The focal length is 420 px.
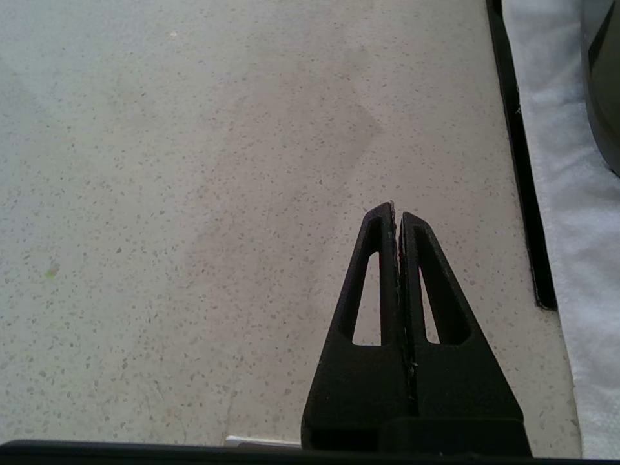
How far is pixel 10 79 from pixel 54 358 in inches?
12.12

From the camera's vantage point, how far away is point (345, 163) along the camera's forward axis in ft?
1.22

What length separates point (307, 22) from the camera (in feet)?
1.60

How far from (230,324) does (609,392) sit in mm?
257

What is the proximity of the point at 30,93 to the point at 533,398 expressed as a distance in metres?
0.51

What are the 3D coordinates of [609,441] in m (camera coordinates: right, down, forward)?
(0.186, 0.130, 0.240)

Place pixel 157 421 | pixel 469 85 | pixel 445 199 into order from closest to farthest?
pixel 157 421 → pixel 445 199 → pixel 469 85

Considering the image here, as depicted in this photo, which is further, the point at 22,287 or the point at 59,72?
the point at 59,72

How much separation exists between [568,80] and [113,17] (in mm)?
494

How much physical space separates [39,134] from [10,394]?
9.16 inches

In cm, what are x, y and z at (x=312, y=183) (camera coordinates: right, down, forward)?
(0.3, -4.2, 35.9)

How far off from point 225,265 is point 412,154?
18.9 cm

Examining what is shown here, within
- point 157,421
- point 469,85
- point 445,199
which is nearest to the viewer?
point 157,421

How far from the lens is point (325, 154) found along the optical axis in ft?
1.23

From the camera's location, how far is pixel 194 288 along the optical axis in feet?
1.03

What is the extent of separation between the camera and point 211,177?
1.205 feet

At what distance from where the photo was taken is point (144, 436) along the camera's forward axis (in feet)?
0.87

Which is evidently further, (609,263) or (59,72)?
(59,72)

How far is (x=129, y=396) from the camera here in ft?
0.91

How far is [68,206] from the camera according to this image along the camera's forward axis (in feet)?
1.18

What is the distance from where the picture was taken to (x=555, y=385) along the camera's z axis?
0.855ft

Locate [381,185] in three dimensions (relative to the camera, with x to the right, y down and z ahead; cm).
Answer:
(6.1, -4.0, 35.4)

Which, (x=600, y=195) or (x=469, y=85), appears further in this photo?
(x=469, y=85)
